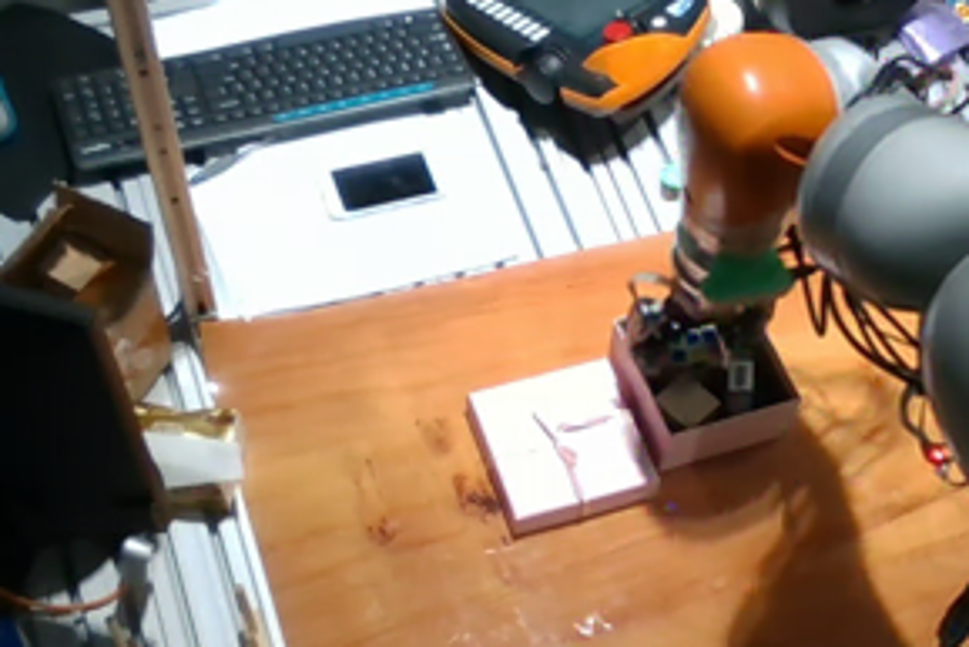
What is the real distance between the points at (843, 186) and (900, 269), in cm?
7.1
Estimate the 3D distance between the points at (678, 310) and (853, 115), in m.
0.41
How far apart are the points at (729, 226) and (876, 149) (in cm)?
25.8
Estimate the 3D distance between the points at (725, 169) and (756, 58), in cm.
8.4
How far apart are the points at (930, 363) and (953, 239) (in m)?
0.13
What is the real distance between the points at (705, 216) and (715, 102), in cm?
13.4
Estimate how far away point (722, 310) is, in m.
1.40
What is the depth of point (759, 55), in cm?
112.6
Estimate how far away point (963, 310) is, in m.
0.86
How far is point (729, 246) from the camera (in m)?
1.28
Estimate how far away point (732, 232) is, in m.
1.26
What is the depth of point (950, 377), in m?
0.86
